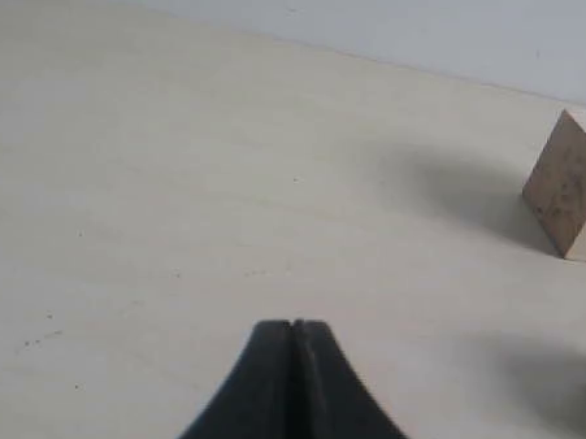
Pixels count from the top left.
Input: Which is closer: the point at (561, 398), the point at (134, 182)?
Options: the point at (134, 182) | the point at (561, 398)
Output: the point at (561, 398)
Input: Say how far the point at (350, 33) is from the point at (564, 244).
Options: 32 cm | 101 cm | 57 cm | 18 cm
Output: 32 cm
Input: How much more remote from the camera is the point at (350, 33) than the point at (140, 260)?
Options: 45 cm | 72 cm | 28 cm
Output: 28 cm
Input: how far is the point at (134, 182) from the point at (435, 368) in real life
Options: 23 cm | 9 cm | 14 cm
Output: 23 cm
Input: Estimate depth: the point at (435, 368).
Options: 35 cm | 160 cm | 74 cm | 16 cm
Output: 35 cm
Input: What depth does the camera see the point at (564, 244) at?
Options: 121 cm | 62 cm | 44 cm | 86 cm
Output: 44 cm
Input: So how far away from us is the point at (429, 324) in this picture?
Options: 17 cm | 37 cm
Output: 37 cm
